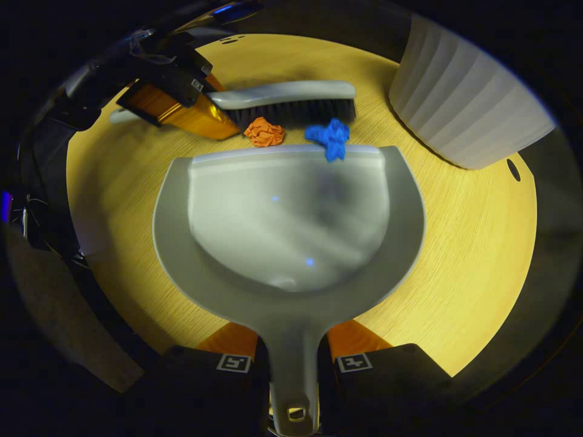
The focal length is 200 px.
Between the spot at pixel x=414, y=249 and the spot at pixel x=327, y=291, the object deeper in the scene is the spot at pixel x=327, y=291.
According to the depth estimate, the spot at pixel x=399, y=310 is 14.1 centimeters from the camera.
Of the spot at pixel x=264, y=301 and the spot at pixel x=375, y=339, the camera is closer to the spot at pixel x=375, y=339.
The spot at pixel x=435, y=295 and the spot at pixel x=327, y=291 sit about 11.7 centimeters from each other.
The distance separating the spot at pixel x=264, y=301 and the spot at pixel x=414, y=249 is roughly 11.7 centimeters.
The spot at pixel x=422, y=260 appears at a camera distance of 15.1 centimeters.
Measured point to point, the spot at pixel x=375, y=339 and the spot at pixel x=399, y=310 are 8.4 centimeters apart.
